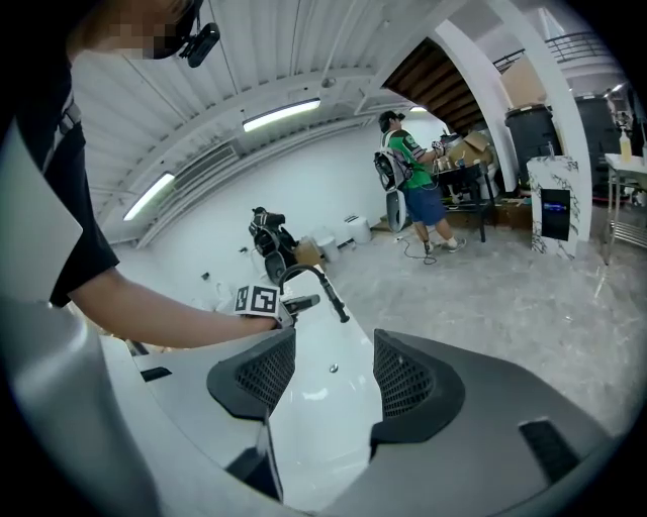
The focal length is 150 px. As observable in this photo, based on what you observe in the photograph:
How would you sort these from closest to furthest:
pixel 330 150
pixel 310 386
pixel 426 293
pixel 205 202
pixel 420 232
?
pixel 310 386 < pixel 426 293 < pixel 420 232 < pixel 205 202 < pixel 330 150

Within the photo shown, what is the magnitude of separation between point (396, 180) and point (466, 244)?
1.134 metres

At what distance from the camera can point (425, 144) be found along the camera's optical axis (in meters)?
3.164

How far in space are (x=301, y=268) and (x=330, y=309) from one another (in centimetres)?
27.9

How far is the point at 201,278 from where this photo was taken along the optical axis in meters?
2.763

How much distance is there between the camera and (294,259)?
2182mm

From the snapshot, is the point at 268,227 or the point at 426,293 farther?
the point at 268,227

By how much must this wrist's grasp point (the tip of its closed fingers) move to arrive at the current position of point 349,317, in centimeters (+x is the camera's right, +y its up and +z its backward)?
(7.8, -20.5, -52.5)

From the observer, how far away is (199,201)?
2436 millimetres

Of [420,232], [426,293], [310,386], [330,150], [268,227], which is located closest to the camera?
[310,386]

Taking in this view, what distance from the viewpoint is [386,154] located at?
123.6 cm

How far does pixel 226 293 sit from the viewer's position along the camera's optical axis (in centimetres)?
284.3

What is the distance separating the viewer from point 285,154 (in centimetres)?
281.3

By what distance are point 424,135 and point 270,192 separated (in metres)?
4.246

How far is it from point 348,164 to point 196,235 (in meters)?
3.717

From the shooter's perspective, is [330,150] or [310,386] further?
[330,150]

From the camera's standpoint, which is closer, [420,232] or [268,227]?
[420,232]

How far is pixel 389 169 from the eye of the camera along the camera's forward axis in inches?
52.43

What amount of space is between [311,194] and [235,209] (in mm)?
1647

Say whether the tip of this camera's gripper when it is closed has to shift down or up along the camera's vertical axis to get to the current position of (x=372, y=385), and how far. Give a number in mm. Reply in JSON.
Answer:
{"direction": "down", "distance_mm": 294}

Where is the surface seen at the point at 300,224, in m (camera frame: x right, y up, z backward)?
(-0.688, 0.716, -3.216)

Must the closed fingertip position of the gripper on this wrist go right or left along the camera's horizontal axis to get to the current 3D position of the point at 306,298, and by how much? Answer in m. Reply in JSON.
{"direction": "left", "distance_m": 0.056}

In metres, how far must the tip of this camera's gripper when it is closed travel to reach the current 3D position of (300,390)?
0.503

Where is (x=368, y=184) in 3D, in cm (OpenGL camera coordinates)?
(86.7, 178.8, -345.4)

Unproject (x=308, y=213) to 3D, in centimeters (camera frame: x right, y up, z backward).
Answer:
(-51.6, 96.0, -321.8)

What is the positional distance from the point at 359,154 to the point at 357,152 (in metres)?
0.069

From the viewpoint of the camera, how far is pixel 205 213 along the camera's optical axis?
2.571 meters
